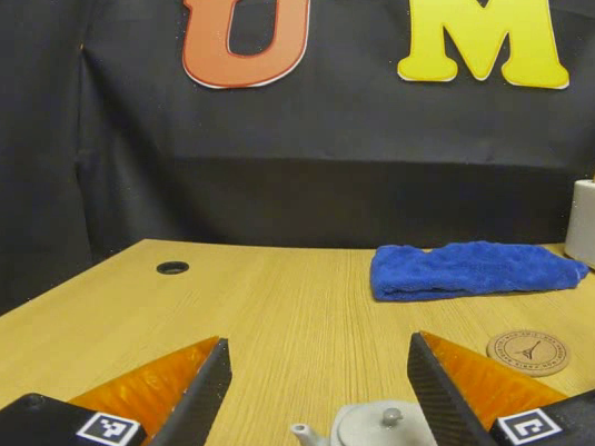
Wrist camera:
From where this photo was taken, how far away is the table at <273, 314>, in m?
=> 0.404
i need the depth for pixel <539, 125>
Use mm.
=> 510
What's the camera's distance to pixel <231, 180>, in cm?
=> 65.8
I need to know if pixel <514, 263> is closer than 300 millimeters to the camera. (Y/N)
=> N
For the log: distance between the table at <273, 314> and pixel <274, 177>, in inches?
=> 12.6
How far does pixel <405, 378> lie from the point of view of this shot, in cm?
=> 27.2
